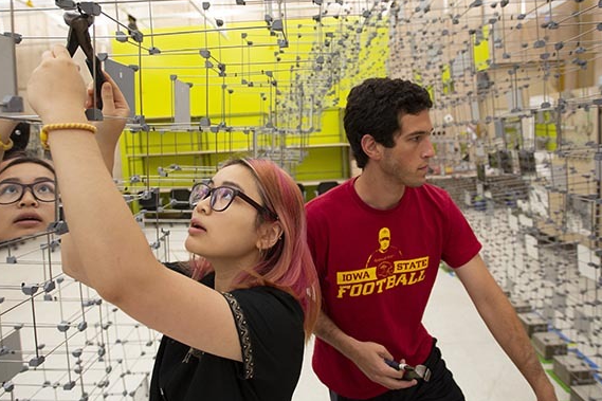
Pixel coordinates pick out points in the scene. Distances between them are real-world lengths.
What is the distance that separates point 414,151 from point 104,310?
2.90 metres

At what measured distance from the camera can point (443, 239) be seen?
4.40ft

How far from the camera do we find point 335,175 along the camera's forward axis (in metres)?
7.51

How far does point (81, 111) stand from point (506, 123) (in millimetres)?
2815

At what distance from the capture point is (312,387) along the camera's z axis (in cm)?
243

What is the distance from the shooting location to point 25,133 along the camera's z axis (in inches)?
35.9

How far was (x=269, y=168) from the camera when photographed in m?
0.88

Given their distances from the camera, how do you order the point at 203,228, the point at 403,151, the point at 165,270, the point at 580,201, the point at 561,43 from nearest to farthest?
the point at 165,270
the point at 203,228
the point at 403,151
the point at 561,43
the point at 580,201

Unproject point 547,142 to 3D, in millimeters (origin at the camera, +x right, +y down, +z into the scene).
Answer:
(1432, -340, 2642)

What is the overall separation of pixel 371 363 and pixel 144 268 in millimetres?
717

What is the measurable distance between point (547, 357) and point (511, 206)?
96 centimetres

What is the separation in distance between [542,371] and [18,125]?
1.35m

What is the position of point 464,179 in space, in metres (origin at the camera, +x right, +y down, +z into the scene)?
(1.53, -0.20, 4.27)

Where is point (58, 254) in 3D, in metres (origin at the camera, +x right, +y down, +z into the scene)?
(-1.30, 0.29, 2.52)

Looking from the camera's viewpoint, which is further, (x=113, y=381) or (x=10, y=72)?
(x=113, y=381)

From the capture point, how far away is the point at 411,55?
4072 millimetres

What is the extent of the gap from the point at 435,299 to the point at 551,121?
1.58m

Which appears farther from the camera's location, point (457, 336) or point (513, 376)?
point (457, 336)

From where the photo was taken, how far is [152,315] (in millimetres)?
622

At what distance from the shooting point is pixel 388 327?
4.20ft

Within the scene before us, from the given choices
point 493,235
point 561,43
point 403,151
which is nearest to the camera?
point 403,151

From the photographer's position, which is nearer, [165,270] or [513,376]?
[165,270]

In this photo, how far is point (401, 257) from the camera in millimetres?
1272
